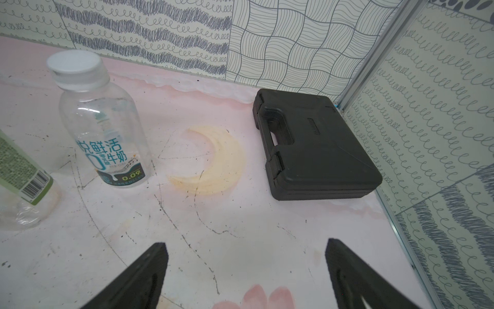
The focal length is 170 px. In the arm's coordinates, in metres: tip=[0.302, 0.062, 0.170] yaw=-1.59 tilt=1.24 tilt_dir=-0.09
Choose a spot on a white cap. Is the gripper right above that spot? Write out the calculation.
White cap: pixel (79, 73)
Going straight down, the gripper lands at: (219, 292)
Error right in the image ≈ -0.150 m
Error up in the image ≈ 0.118 m
Image right, in the arm's axes = (cos(yaw), sin(yaw)) = (cos(-1.59), sin(-1.59)) = (-0.019, -1.000)
Image up, in the arm's axes = (-sin(yaw), cos(yaw)) = (1.000, -0.019)
Move = error right * image right + error up * image up = -0.150 * (-0.019, -1.000) + 0.118 * (1.000, -0.019) = (0.121, 0.148) m
Goal = tip + move = (0.302, 0.062) + (0.121, 0.148) = (0.423, 0.210) m
Distance to move = sqrt(0.121^2 + 0.148^2) = 0.191 m
Lined up (within 0.02 m)? 0.191 >= 0.02, so no
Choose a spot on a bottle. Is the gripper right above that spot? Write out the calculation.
Bottle: pixel (96, 107)
Going straight down, the gripper lands at: (219, 292)
Error right in the image ≈ -0.148 m
Error up in the image ≈ 0.117 m
Image right, in the arm's axes = (cos(yaw), sin(yaw)) = (cos(-1.59), sin(-1.59)) = (-0.019, -1.000)
Image up, in the arm's axes = (-sin(yaw), cos(yaw)) = (1.000, -0.019)
Move = error right * image right + error up * image up = -0.148 * (-0.019, -1.000) + 0.117 * (1.000, -0.019) = (0.120, 0.146) m
Goal = tip + move = (0.302, 0.062) + (0.120, 0.146) = (0.422, 0.208) m
Distance to move = sqrt(0.120^2 + 0.146^2) = 0.189 m
Lined up (within 0.02 m)? 0.189 >= 0.02, so no
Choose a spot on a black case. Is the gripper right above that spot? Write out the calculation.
Black case: pixel (319, 165)
Going straight down, the gripper lands at: (219, 292)
Error right in the image ≈ 0.138 m
Error up in the image ≈ 0.149 m
Image right, in the arm's axes = (cos(yaw), sin(yaw)) = (cos(-1.59), sin(-1.59)) = (-0.019, -1.000)
Image up, in the arm's axes = (-sin(yaw), cos(yaw)) = (1.000, -0.019)
Move = error right * image right + error up * image up = 0.138 * (-0.019, -1.000) + 0.149 * (1.000, -0.019) = (0.146, -0.141) m
Goal = tip + move = (0.302, 0.062) + (0.146, -0.141) = (0.448, -0.079) m
Distance to move = sqrt(0.146^2 + (-0.141)^2) = 0.203 m
Lined up (within 0.02 m)? 0.203 >= 0.02, so no
